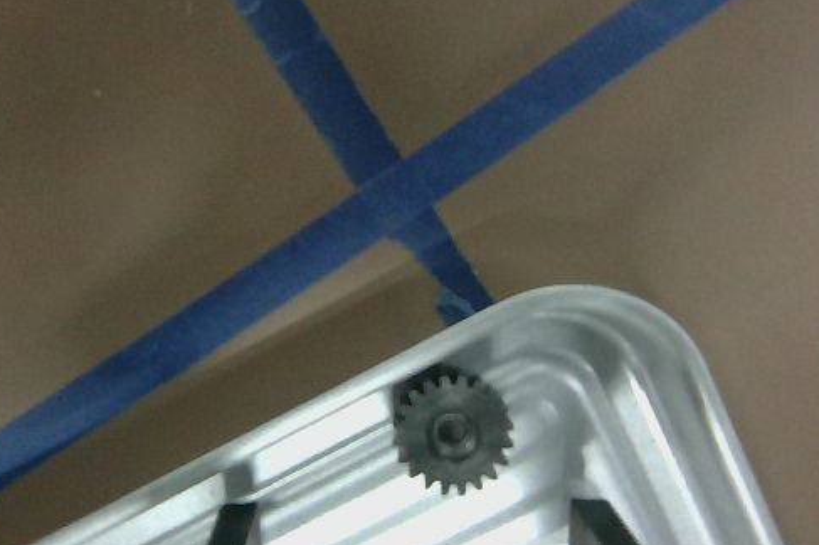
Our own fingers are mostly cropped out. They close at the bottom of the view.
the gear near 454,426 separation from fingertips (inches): 1.4
